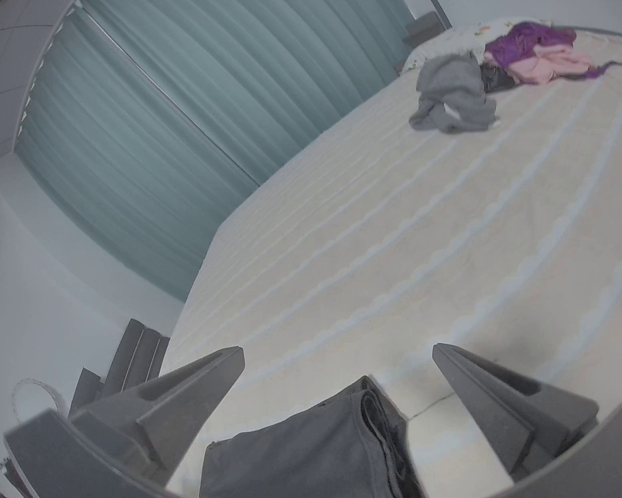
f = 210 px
Query: Say whether the spot at (227, 274) is located less than 0.3 m from the camera that shot this. Yes or no?
Result: no
Query: Which is the far one, the spot at (151, 156) or the spot at (325, 337)? Answer in a sentence.
Result: From the camera's viewpoint, the farther of the spot at (151, 156) and the spot at (325, 337) is the spot at (151, 156).
Query: camera to the spot at (479, 307) distance pls
Measure in m. Answer in a sentence.
Result: The camera sees the spot at (479, 307) at a depth of 0.15 m.
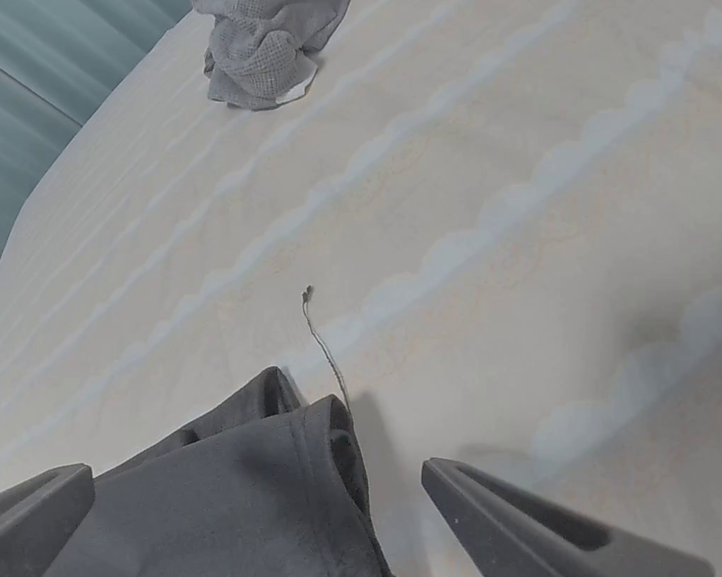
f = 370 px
Query: Say whether the spot at (226, 62) is located less than 0.12 m from the camera that shot this. Yes or no?
Result: no
Query: Which is the far one, the spot at (418, 434) or the spot at (53, 311)? Answer in a sentence.
Result: From the camera's viewpoint, the farther of the spot at (418, 434) and the spot at (53, 311) is the spot at (53, 311).
Query: camera to the spot at (553, 168) distance pls
Measure in m. Answer in a sentence.
Result: The camera sees the spot at (553, 168) at a depth of 0.14 m.
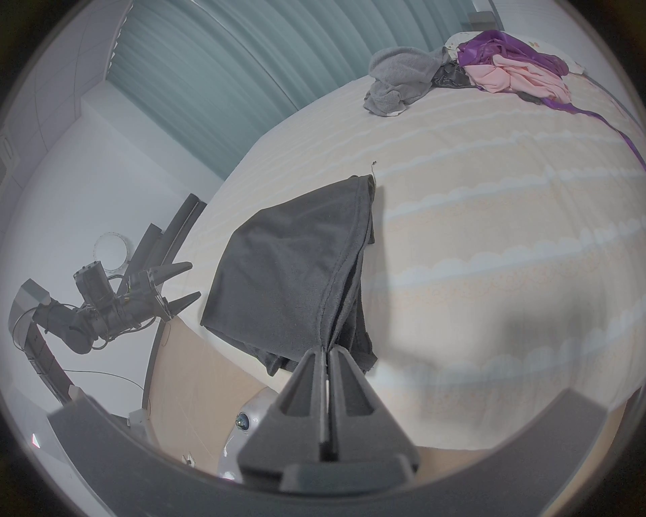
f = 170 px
Query: Say whether the spot at (214, 228) is located less than 0.2 m from the camera that shot this. Yes or no?
Result: no
Query: Which is the far one, the spot at (177, 246) or the spot at (239, 299)? Answer in a sentence.
Result: From the camera's viewpoint, the farther of the spot at (177, 246) and the spot at (239, 299) is the spot at (177, 246).
Query: camera to the spot at (427, 294) distance pls
Measure in m. Answer in a sentence.
Result: The camera sees the spot at (427, 294) at a depth of 0.12 m.
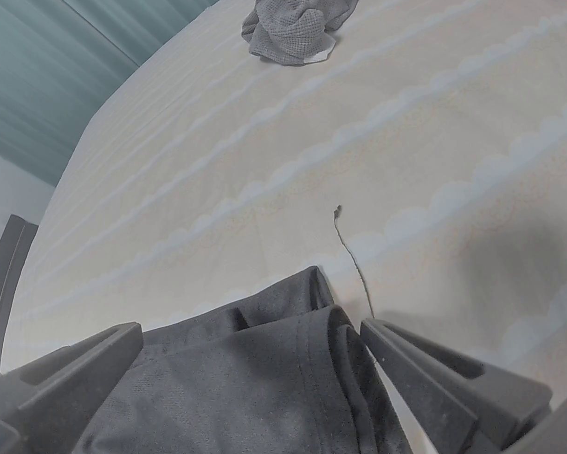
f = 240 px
Query: Say whether the spot at (267, 193) is located less than 0.4 m from the camera that shot this. Yes or no?
Result: yes
Query: Which is the far one, the spot at (235, 0) or the spot at (267, 269)? Answer in a sentence.
Result: From the camera's viewpoint, the farther of the spot at (235, 0) and the spot at (267, 269) is the spot at (235, 0).
Query: camera to the spot at (207, 98) distance pls
Measure in m. Answer in a sentence.
Result: The camera sees the spot at (207, 98) at a depth of 0.29 m.
